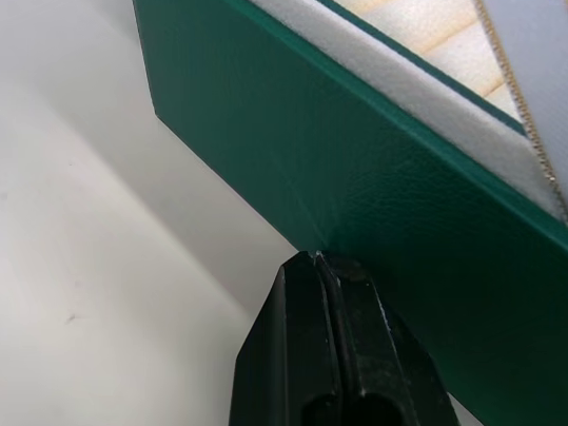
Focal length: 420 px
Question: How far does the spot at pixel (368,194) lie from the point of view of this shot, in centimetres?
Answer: The depth is 7.8 cm.

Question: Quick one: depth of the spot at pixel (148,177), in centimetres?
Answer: That's 12.3 cm.

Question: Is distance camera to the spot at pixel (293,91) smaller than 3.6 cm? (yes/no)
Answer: No

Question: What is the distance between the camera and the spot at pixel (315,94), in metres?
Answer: 0.077 m.

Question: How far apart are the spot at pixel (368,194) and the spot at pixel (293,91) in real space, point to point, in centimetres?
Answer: About 2.5 cm apart.

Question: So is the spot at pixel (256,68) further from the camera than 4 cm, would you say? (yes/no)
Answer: Yes

